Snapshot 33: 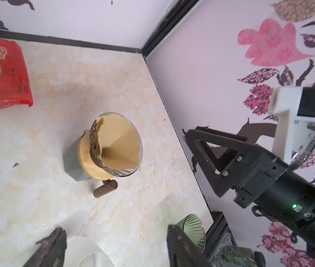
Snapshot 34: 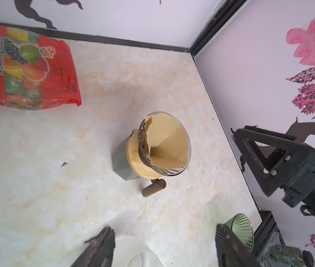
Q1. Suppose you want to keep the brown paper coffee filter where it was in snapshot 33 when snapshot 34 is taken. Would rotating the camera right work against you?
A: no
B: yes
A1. A

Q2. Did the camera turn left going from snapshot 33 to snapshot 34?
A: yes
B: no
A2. A

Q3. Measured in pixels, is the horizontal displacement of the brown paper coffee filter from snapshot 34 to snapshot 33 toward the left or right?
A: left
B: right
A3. A

